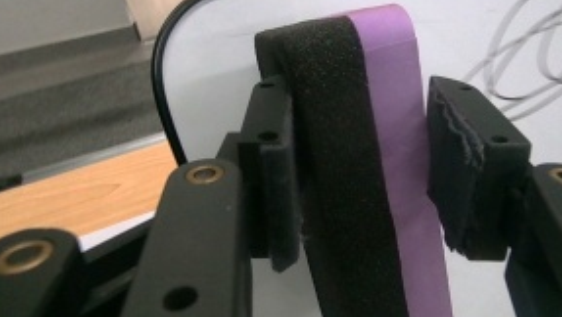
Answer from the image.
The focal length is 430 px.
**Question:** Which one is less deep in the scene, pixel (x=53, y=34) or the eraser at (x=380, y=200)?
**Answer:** The nearer one is the eraser at (x=380, y=200).

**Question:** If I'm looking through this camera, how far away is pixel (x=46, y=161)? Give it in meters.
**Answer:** The camera is 1.260 meters from pixel (x=46, y=161).

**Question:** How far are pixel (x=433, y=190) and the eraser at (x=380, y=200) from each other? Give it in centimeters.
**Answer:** Approximately 1.4 centimeters.

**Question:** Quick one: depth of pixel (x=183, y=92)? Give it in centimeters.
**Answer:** About 14.5 centimeters from the camera.

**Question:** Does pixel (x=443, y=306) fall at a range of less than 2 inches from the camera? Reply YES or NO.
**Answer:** NO

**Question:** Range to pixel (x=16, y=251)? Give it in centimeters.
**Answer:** I'd say 6.6 centimeters.

